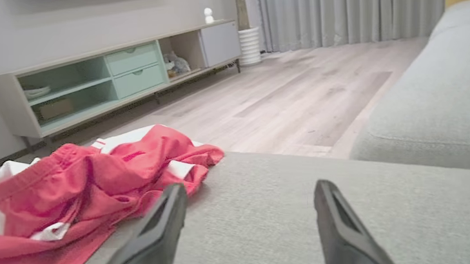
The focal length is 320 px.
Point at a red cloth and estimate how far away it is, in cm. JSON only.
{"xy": [86, 188], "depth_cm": 32.9}
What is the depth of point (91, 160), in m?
0.32
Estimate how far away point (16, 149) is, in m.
1.96
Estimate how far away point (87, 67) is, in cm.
211.3
